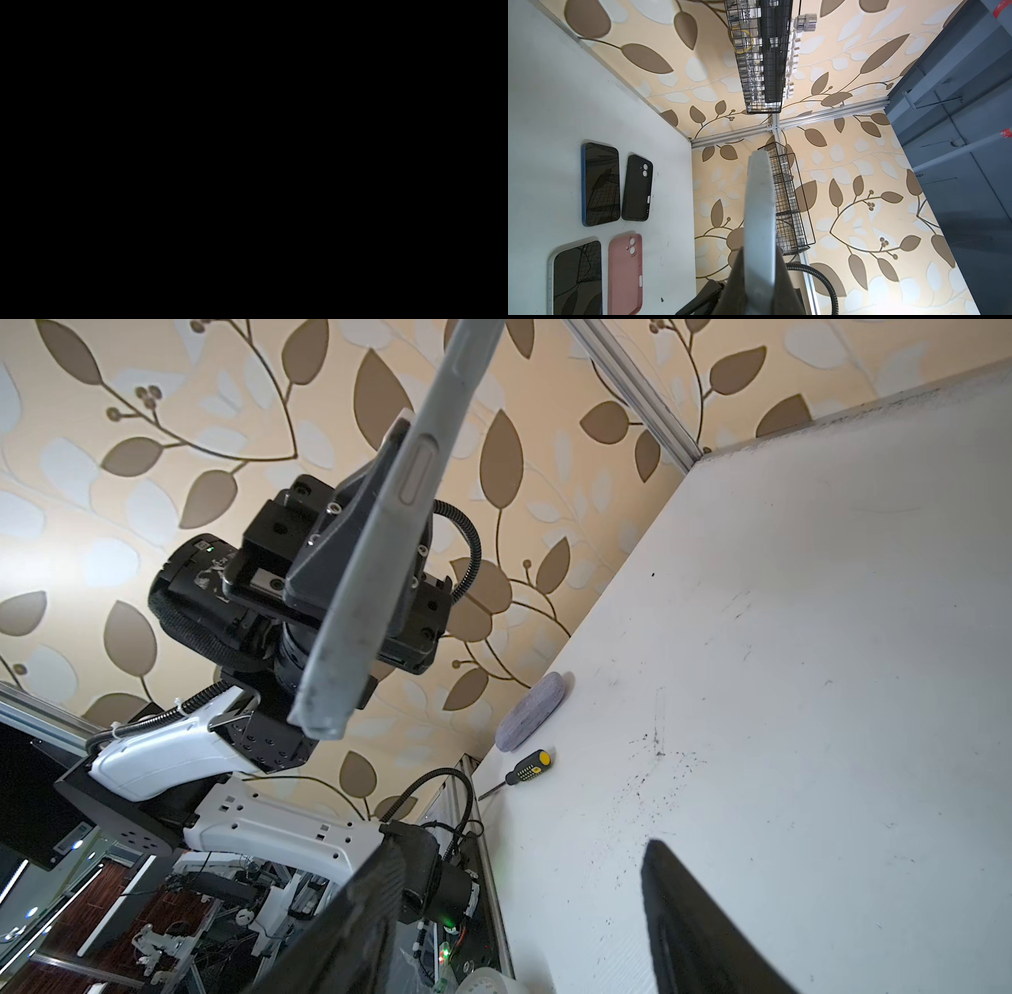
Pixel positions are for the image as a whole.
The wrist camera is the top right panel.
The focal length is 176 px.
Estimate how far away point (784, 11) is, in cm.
25.6
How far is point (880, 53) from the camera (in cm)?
58.0
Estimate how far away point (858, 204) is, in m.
0.71
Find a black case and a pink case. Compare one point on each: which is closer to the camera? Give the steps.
Black case: pixel (637, 187), depth ≈ 43.8 cm
Pink case: pixel (625, 271), depth ≈ 36.6 cm
Depths: 36.6 < 43.8
Closer: pink case
